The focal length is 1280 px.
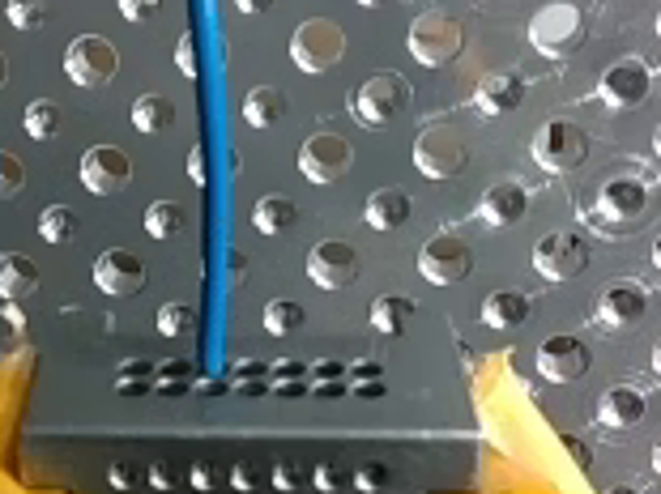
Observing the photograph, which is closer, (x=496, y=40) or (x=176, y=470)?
(x=176, y=470)

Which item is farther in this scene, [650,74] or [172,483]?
[650,74]

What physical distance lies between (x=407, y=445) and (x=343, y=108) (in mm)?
116

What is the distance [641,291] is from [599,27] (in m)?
0.048

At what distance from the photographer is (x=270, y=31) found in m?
0.219

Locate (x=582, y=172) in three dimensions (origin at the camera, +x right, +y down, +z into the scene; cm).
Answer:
(4.3, -1.3, 22.5)

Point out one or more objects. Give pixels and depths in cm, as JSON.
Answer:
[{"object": "connector", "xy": [249, 419], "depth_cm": 11.4}]

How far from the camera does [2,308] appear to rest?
0.240m

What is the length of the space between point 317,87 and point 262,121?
0.039 ft

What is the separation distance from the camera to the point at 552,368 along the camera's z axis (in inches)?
9.46

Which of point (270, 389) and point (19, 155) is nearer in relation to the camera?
point (270, 389)

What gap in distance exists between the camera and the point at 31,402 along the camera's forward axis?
117mm

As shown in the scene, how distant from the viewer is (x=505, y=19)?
21.6cm

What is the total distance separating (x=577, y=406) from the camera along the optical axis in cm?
24.1

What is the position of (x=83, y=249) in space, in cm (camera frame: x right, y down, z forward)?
(-4.6, 0.0, 23.5)

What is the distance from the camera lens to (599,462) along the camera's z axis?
0.245 meters

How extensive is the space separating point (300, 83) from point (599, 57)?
50 millimetres

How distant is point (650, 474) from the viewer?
0.245 meters
